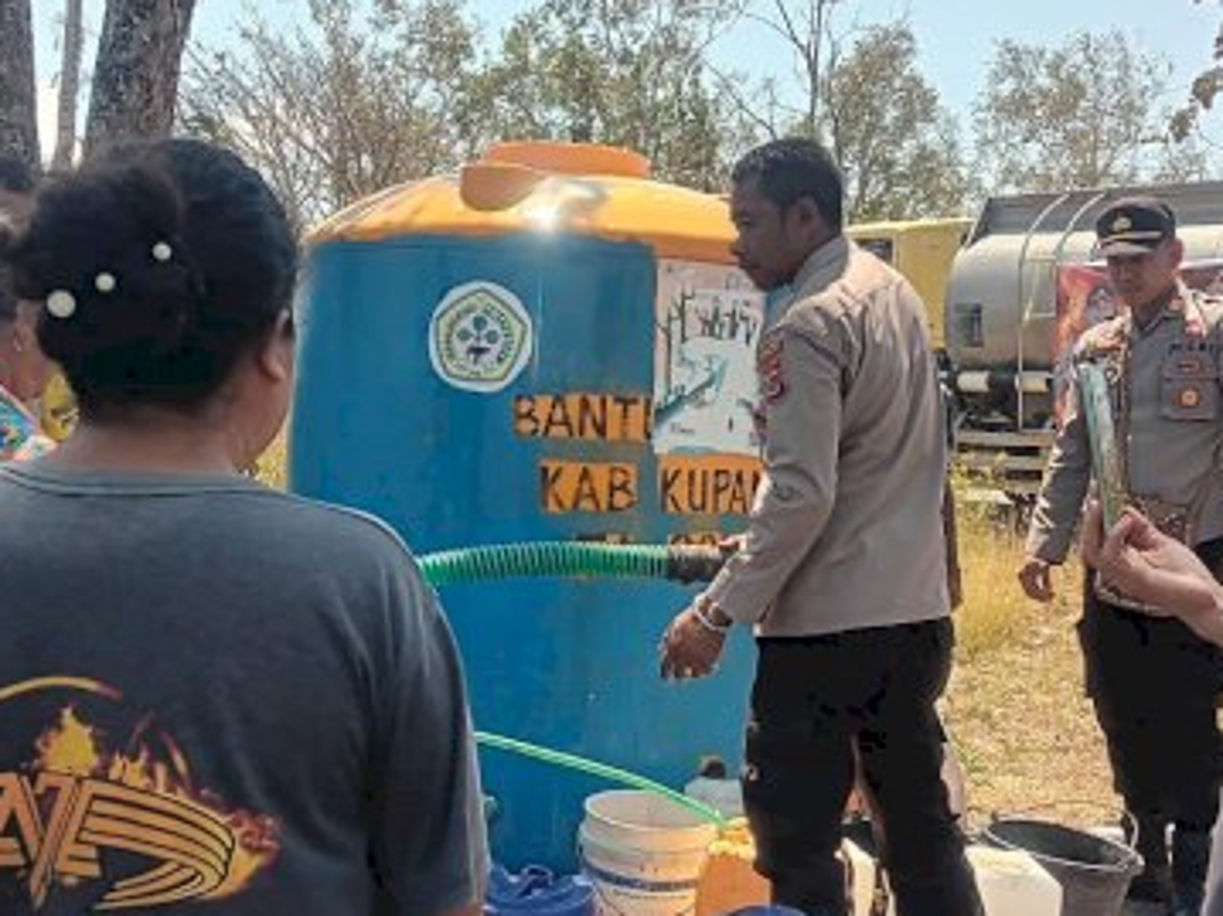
I'd like the distance from the camera to the yellow tank lid at x=546, y=202.
4.79 meters

The black trousers at x=897, y=764 nearer to the lens than the green hose at x=570, y=563? (Y/N)
Y

What depth does the camera see the blue plastic container at x=543, y=440 at?
4.71 meters

